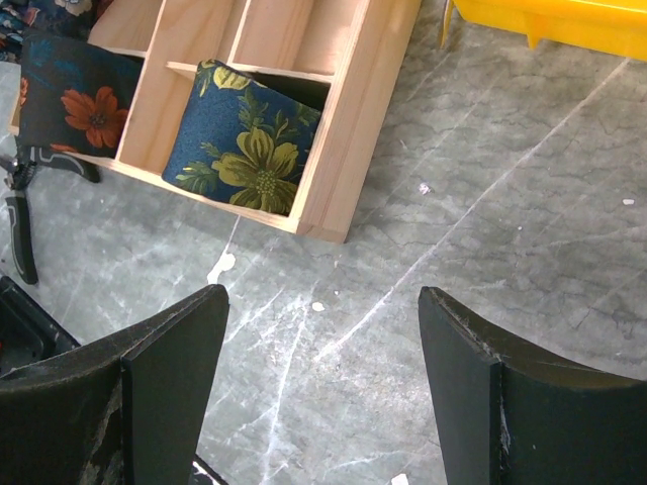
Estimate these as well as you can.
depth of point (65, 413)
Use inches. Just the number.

2.5

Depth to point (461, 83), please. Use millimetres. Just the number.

242

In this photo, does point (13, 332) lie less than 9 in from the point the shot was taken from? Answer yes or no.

No.

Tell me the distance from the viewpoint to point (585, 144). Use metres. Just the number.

0.208

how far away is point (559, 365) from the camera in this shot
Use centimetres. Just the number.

7.8

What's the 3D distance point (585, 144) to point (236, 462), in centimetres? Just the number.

27.8

